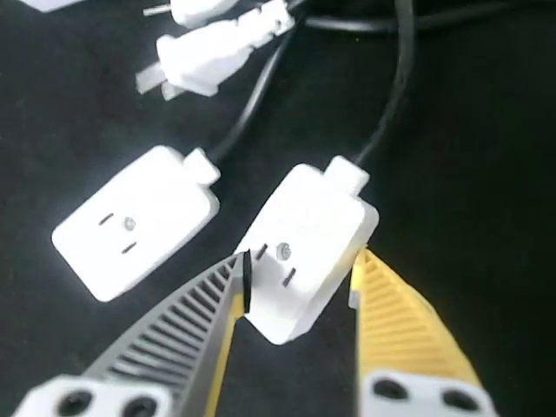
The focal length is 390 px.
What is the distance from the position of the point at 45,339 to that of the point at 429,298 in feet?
0.484

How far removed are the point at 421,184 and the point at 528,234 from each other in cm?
3.5

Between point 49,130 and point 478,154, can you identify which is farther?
point 49,130

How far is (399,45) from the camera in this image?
0.119m

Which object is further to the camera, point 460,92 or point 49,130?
point 49,130

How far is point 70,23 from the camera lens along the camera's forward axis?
0.142 m

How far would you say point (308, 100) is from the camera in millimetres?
129

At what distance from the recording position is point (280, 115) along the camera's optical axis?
131 millimetres

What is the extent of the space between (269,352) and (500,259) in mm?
83

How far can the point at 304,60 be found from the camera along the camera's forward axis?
0.420 feet

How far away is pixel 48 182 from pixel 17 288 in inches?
1.84

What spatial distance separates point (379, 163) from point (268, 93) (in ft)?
0.141

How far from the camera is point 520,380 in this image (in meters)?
0.127

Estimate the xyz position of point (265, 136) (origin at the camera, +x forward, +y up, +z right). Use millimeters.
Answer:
(133, 22, -1)

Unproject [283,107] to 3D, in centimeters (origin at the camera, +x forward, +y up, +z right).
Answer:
(13.1, 3.2, 0.5)

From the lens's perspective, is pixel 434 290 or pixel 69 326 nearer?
pixel 434 290

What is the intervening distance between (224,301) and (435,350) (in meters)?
0.050

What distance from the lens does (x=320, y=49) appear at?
127mm

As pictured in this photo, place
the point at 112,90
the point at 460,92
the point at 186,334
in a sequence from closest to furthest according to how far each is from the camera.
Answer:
the point at 186,334 < the point at 460,92 < the point at 112,90

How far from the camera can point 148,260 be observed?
4.92 inches

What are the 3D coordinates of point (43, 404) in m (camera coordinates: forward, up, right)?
(0.067, -0.034, -0.038)

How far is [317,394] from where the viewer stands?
0.141 meters

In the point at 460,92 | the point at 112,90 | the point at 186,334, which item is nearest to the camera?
the point at 186,334
